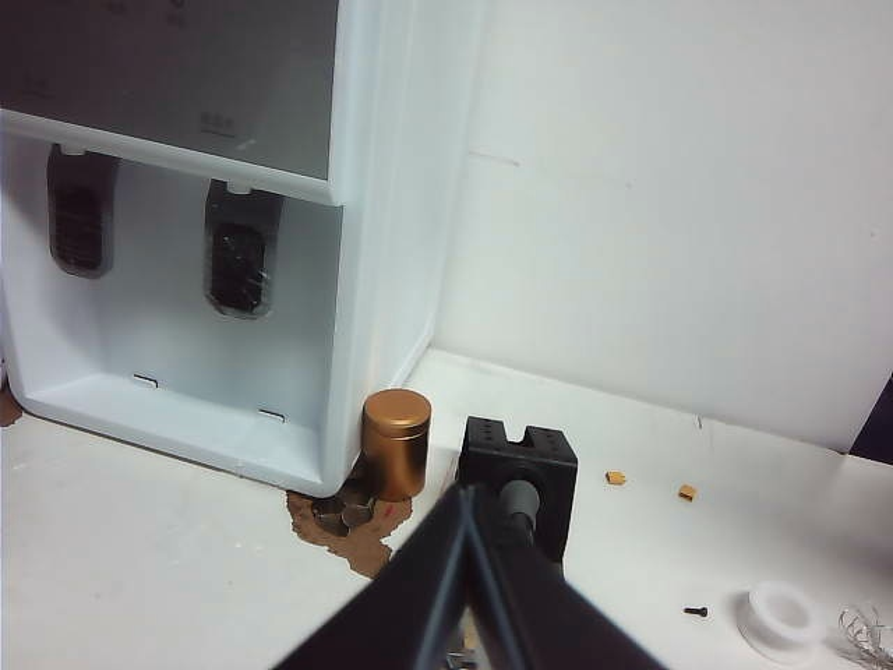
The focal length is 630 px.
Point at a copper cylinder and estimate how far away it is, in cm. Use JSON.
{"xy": [395, 412], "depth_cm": 42.4}
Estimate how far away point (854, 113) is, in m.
0.484
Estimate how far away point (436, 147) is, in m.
0.452
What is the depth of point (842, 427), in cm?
59.1
